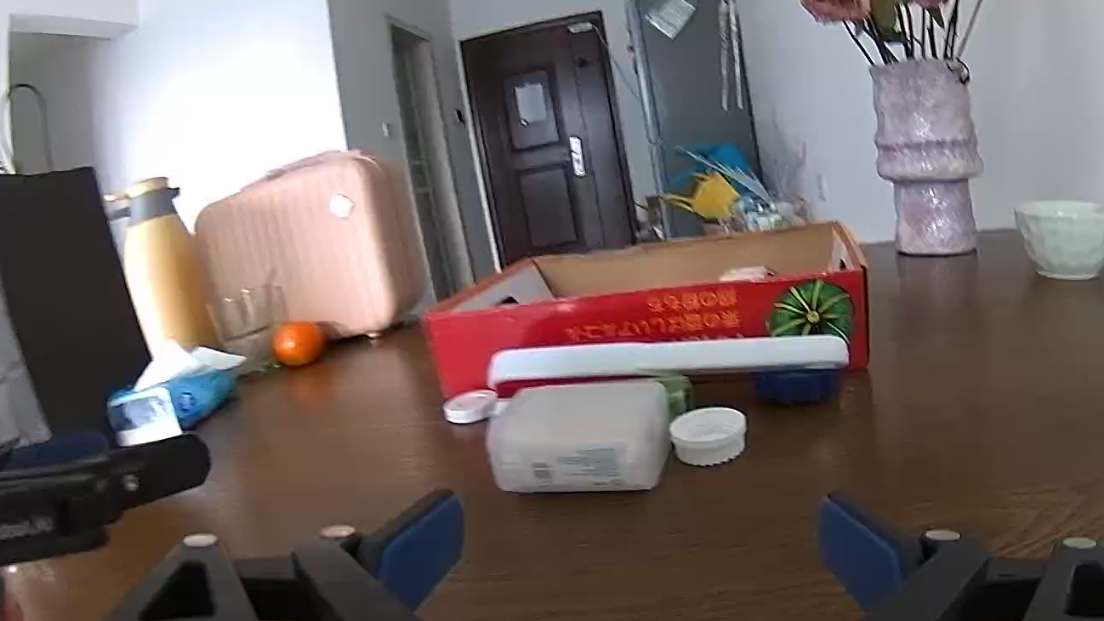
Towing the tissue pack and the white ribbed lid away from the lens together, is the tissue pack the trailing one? No.
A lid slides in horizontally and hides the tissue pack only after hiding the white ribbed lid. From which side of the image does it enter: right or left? Right.
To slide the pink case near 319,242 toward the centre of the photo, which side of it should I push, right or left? Left.
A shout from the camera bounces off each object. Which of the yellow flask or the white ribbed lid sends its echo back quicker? The white ribbed lid.
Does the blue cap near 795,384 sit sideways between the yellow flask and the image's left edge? No.
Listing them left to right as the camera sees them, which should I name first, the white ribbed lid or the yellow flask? The yellow flask.
